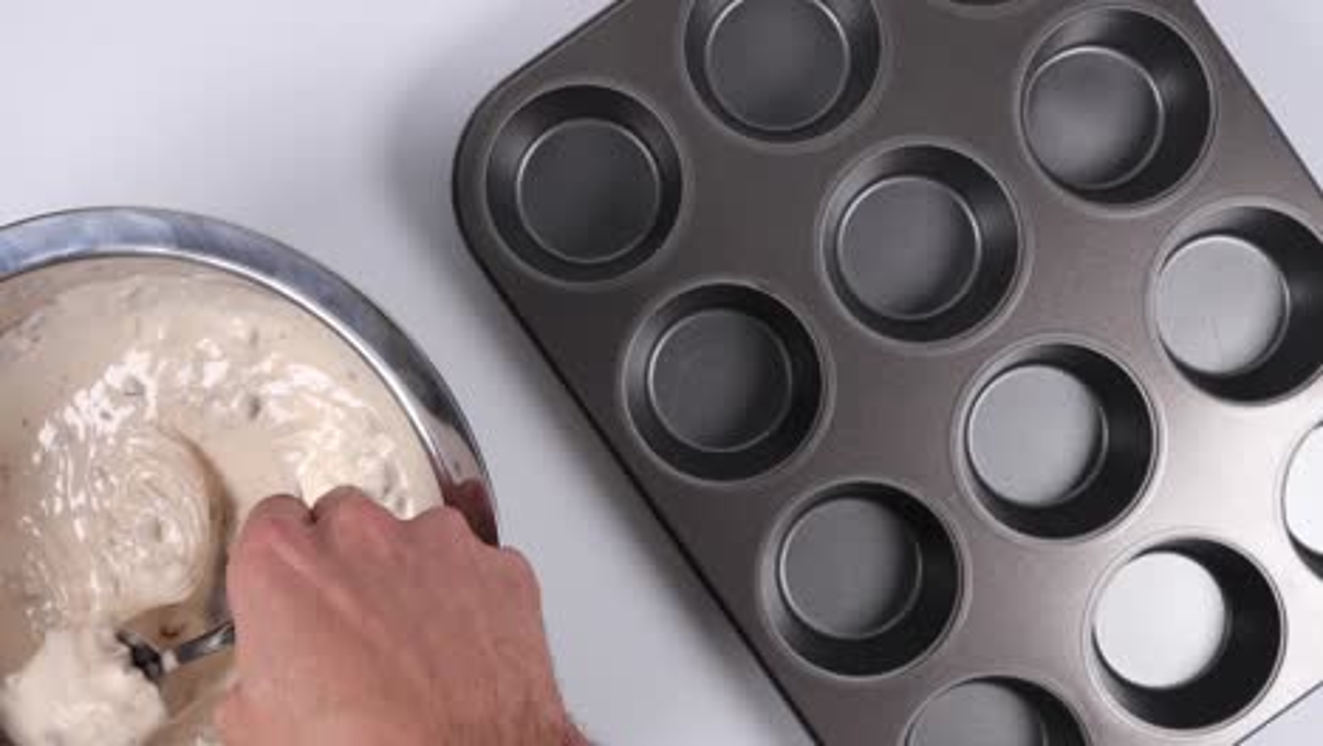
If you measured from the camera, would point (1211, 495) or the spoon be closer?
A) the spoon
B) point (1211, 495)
A
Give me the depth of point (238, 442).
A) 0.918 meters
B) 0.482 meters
A
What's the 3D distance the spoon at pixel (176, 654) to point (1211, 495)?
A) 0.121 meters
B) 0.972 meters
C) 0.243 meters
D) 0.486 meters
D
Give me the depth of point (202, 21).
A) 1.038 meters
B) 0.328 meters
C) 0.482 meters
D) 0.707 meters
A
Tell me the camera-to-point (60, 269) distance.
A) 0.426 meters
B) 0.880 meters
B
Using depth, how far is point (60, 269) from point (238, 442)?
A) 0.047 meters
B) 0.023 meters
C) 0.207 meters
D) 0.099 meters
D
